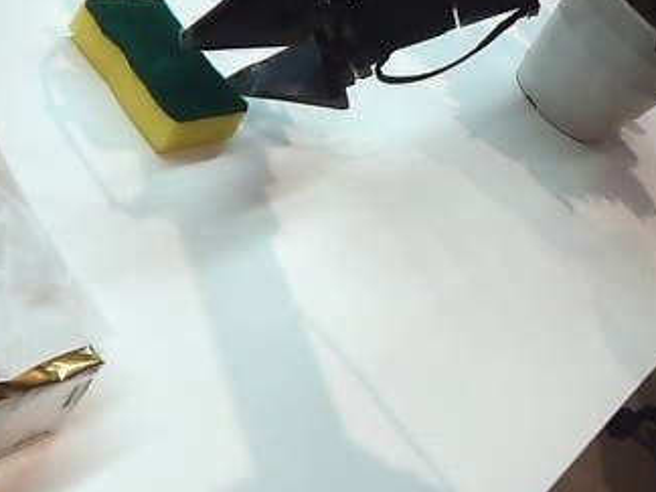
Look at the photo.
depth to point (41,298)	0.371 meters
point (221,175) or point (191,318) in front	point (191,318)
depth reading for point (420,488)	0.509 meters
